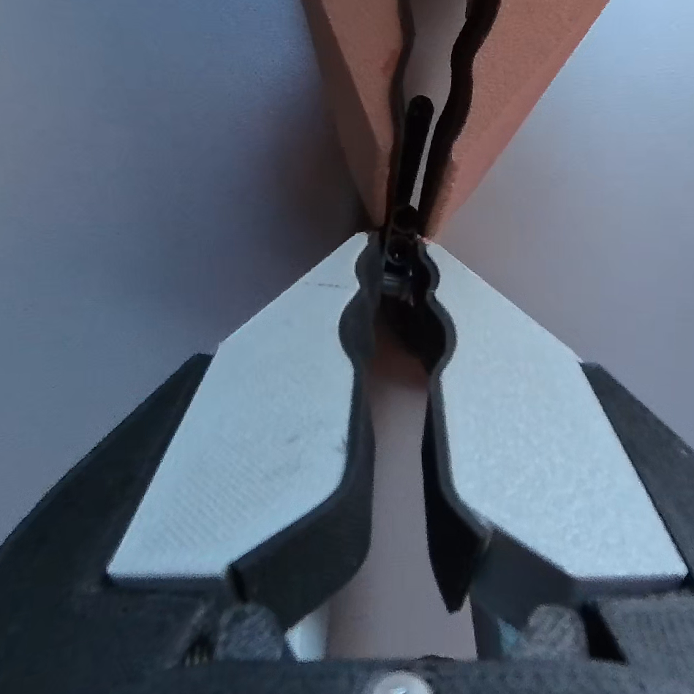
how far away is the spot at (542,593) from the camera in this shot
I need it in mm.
65 mm

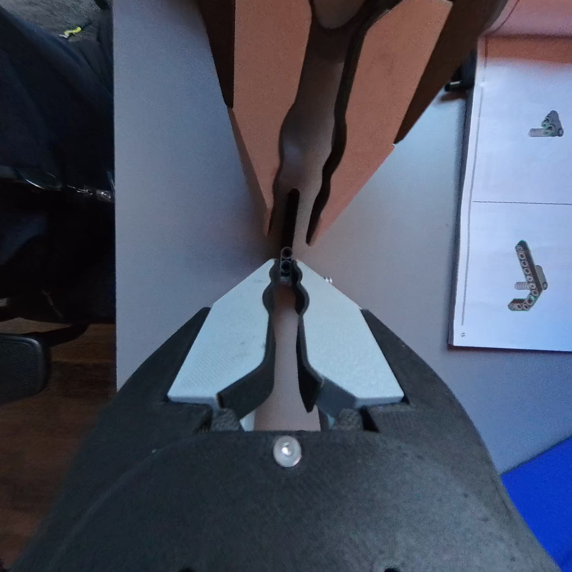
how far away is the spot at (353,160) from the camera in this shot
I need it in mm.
105 mm

